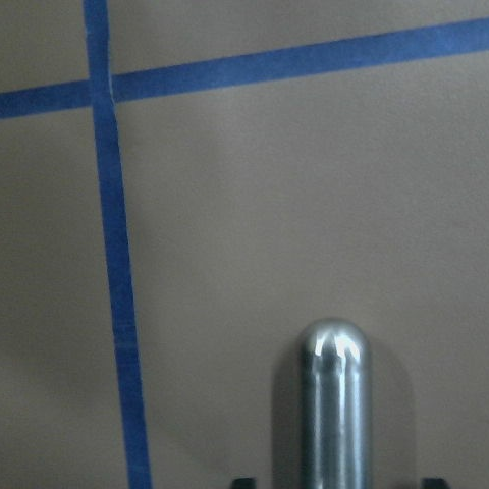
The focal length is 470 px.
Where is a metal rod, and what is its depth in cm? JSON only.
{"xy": [336, 359], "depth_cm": 15.2}
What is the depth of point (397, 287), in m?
0.155
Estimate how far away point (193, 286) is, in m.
0.169
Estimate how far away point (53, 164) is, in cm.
17.7
